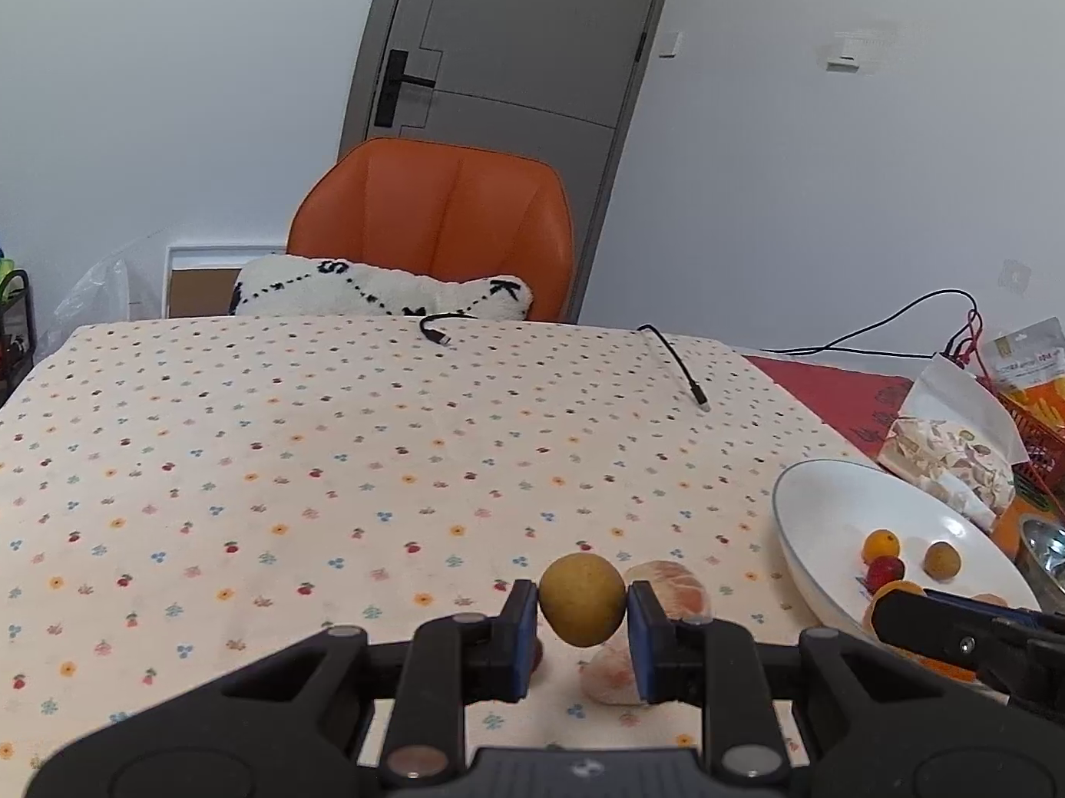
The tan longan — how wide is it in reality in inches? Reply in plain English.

Just about 0.9 inches.

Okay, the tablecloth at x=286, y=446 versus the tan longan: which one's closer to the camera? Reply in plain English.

The tan longan is nearer the lens.

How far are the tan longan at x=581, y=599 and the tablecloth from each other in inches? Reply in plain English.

~9.4 inches

